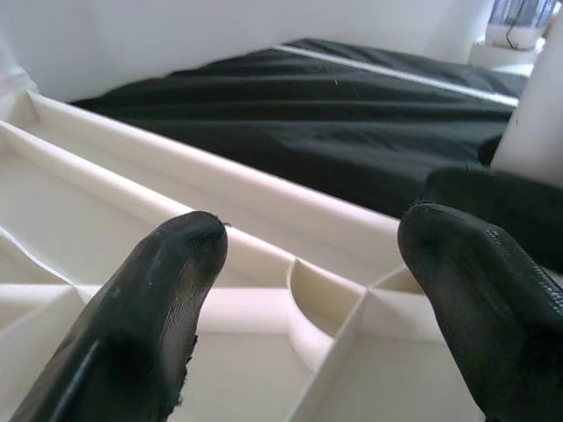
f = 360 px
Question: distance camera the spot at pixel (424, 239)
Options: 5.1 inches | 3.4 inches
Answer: 3.4 inches

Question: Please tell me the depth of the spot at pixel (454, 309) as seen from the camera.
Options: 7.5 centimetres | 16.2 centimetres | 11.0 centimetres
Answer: 7.5 centimetres

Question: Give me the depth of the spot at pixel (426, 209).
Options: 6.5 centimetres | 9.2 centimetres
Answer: 9.2 centimetres

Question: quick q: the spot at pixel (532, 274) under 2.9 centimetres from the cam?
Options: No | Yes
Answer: No

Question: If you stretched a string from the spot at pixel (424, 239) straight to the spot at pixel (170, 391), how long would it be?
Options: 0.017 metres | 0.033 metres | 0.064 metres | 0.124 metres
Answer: 0.064 metres

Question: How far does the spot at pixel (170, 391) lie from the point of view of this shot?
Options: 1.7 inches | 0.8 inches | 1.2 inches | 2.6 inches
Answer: 2.6 inches

